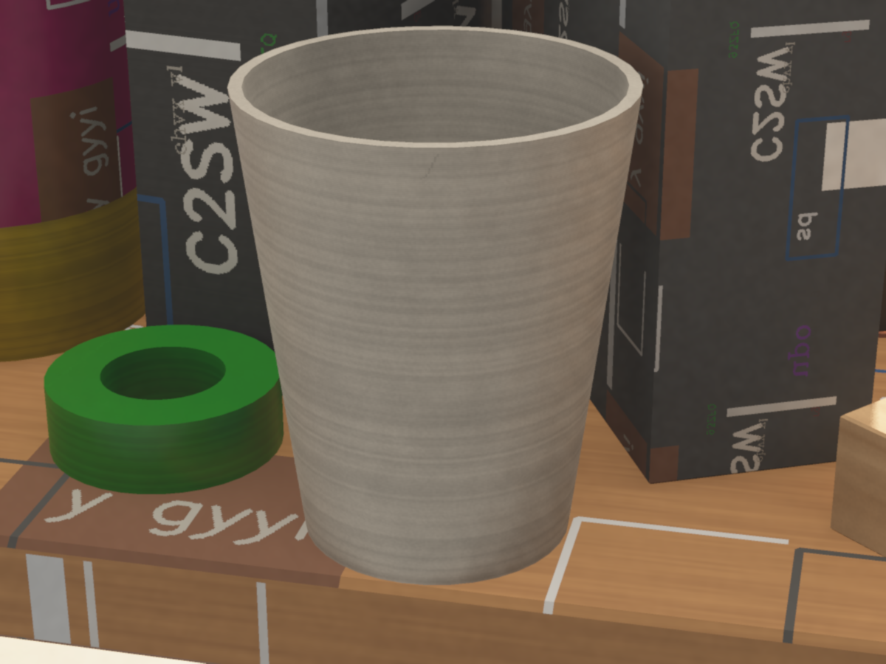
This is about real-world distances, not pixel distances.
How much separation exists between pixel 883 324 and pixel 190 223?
20.1cm

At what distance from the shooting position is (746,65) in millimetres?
444

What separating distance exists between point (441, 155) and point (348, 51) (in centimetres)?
8.4

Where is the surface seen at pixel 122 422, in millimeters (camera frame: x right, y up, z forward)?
(-78, -22, 477)

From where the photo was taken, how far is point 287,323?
42.8cm

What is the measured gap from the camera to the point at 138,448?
1.567ft

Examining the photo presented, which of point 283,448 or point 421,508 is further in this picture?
point 283,448

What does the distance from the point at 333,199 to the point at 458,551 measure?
0.090 meters

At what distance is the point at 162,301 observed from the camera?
21.00 inches

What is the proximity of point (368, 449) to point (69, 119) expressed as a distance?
0.519ft

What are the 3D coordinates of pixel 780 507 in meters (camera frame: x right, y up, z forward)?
(0.082, -0.043, 0.476)

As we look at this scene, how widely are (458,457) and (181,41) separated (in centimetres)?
14.3

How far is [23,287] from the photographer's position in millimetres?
543

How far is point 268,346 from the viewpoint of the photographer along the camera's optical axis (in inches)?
20.68

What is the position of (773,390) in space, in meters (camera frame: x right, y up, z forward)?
(0.081, -0.014, 0.481)

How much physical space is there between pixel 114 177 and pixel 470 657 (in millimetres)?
186

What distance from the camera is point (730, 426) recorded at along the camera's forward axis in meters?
0.482

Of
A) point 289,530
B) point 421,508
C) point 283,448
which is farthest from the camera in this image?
point 283,448

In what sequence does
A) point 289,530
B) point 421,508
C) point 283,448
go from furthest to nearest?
1. point 283,448
2. point 289,530
3. point 421,508

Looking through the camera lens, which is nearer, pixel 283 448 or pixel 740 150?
pixel 740 150

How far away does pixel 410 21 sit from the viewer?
536 mm

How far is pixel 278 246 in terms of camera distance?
41.8 centimetres
